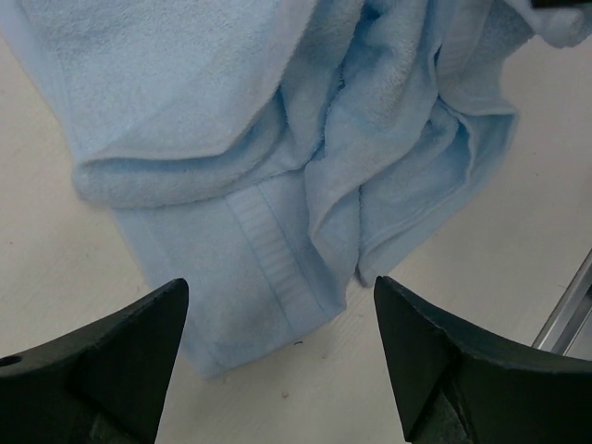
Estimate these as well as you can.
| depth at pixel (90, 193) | 19.5 centimeters |
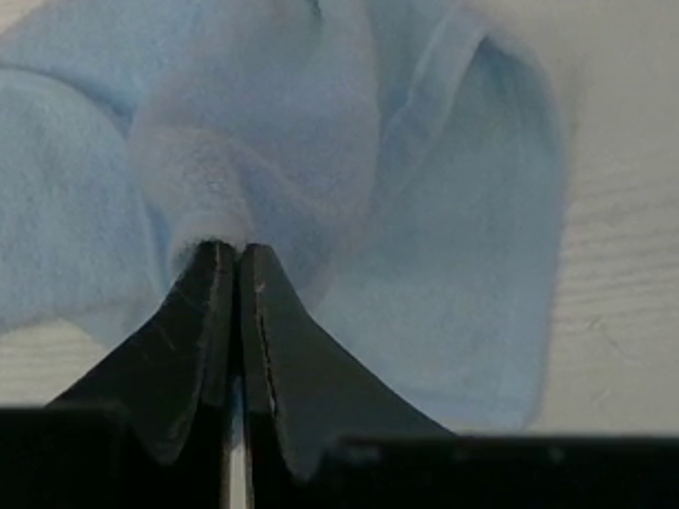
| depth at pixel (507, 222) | 28.0 centimeters |
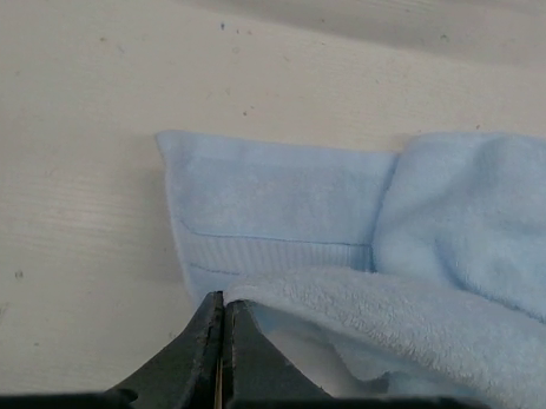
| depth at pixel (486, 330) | 21.1 centimeters |
